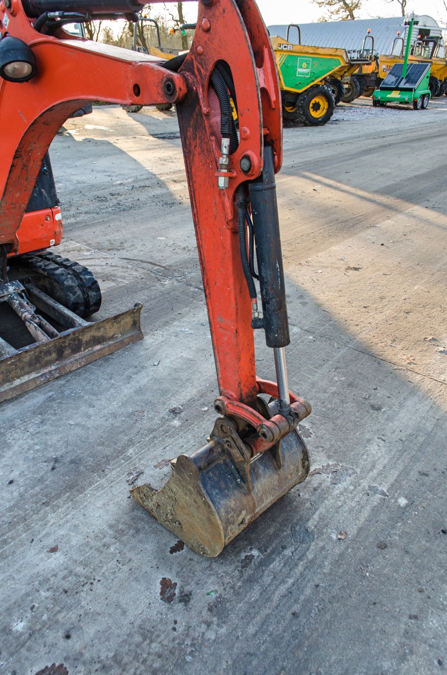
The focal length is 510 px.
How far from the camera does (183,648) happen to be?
216 centimetres

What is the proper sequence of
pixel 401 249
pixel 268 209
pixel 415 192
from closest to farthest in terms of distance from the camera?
pixel 268 209 → pixel 401 249 → pixel 415 192

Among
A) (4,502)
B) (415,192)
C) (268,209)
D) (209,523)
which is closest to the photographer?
(268,209)

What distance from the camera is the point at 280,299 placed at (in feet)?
6.94

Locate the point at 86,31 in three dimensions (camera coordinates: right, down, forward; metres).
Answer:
(-6.99, -15.61, 26.20)

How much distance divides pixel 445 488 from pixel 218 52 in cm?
258

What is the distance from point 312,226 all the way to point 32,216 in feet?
13.9

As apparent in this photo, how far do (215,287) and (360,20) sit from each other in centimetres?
5561

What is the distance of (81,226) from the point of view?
7.04 meters

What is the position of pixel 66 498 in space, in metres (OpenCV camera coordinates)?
(-0.88, 0.90, 2.88)

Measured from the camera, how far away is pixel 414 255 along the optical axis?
6.38 metres

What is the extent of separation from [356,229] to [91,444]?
5.30 metres

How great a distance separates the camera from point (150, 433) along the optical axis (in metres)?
3.37

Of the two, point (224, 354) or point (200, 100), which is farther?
point (224, 354)

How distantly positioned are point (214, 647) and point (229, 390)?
3.61 feet

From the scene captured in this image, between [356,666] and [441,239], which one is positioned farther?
[441,239]

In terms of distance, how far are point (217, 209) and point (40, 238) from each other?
2.75m

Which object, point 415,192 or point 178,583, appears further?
point 415,192

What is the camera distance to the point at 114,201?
824 cm

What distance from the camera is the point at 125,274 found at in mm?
5648

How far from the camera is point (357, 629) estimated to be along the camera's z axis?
2.25m

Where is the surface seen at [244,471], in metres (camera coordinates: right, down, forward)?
(0.10, 0.62, 2.39)

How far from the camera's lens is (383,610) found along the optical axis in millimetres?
2330
